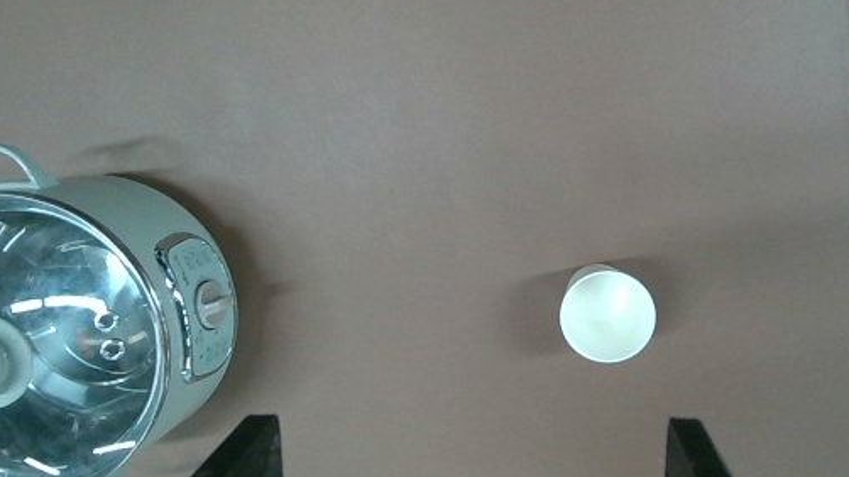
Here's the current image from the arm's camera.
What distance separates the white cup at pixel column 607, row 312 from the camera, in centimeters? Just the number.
55.5
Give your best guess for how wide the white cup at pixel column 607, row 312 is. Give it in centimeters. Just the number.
7.8
